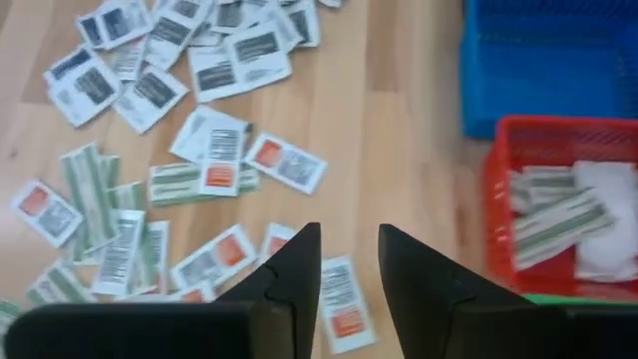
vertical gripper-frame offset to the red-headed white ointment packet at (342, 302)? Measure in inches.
down 4
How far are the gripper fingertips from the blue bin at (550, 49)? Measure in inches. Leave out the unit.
11
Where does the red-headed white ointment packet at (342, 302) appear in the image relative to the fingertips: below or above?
below
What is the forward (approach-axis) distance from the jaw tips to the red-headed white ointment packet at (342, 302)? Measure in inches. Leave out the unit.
4
